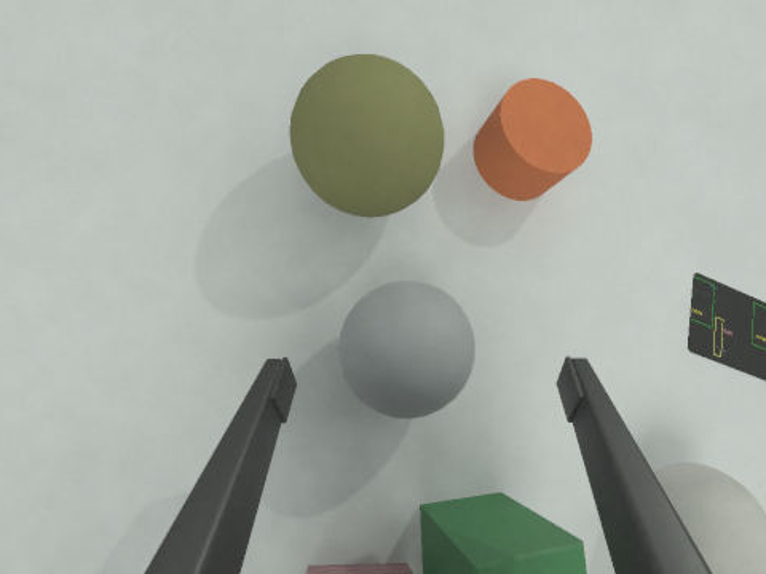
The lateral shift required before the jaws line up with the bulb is 126mm right.
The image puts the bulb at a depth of 169mm.
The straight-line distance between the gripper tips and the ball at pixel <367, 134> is 87mm.
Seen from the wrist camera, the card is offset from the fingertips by 207mm right.
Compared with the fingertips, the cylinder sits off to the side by 54mm right.
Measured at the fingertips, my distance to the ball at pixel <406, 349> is 11mm.
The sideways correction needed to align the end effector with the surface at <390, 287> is 14mm left.
